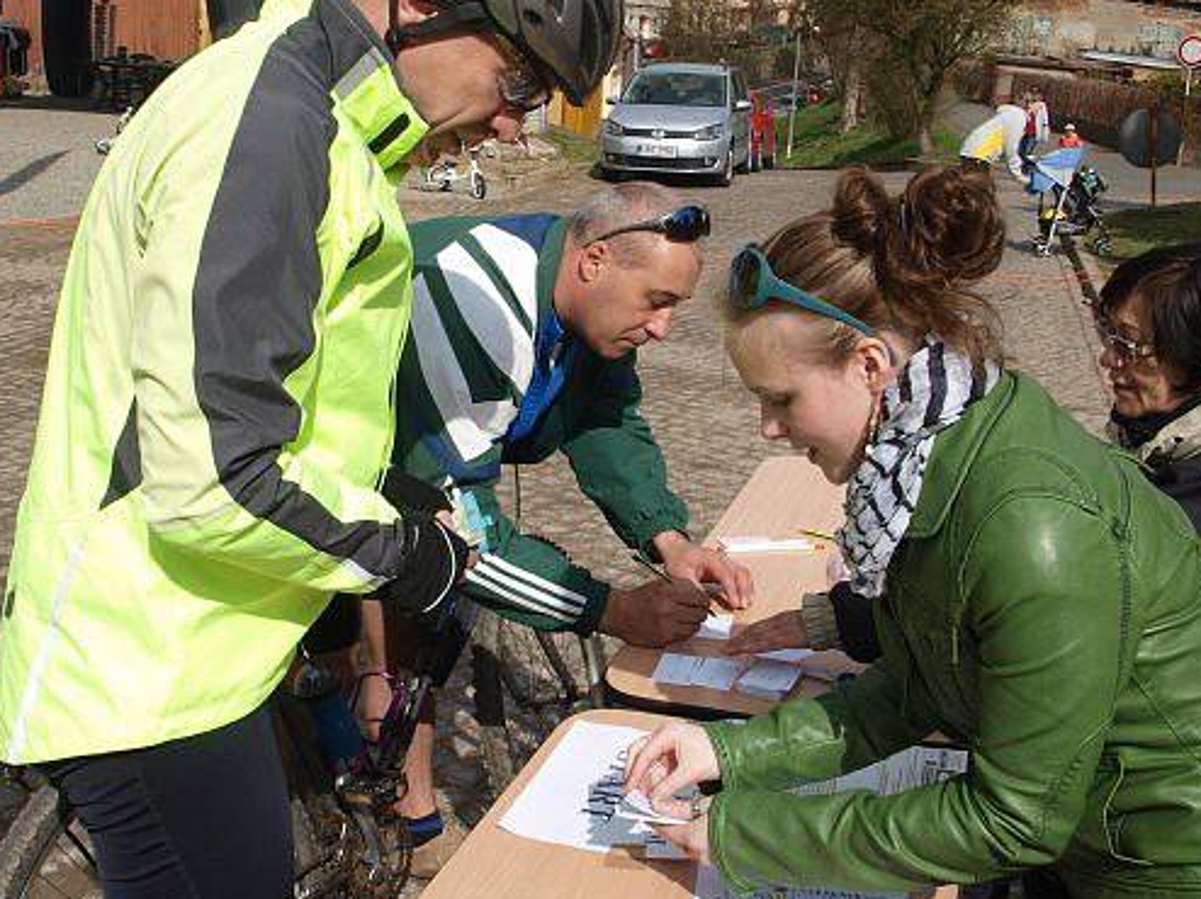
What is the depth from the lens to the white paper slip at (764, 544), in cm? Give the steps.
Edges: (720, 546), (818, 544)
Actual size parallel to the image plane ~ 24.1 cm
Apparent size = sqrt((818 - 720)**2 + (546 - 544)**2) = 98 px
Focal length ~ 1430 px
Distance = focal length * actual size / apparent size = 1430 * 24.1 / 98 = 351.7 cm
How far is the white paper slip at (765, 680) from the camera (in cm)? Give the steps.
Edges: (741, 674), (796, 686)
Actual size parallel to the image plane ~ 11.1 cm
Apparent size = sqrt((796 - 741)**2 + (686 - 674)**2) = 56 px
Distance = focal length * actual size / apparent size = 1430 * 11.1 / 56 = 283.4 cm
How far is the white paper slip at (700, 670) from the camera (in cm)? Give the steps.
Edges: (655, 668), (741, 674)
Actual size parallel to the image plane ~ 17.4 cm
Apparent size = sqrt((741 - 655)**2 + (674 - 668)**2) = 86 px
Distance = focal length * actual size / apparent size = 1430 * 17.4 / 86 = 289.3 cm
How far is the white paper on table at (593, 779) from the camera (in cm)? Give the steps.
Edges: (498, 820), (664, 820)
Actual size parallel to the image plane ~ 26.1 cm
Apparent size = 664 - 498 = 166 px
Distance = focal length * actual size / apparent size = 1430 * 26.1 / 166 = 224.8 cm
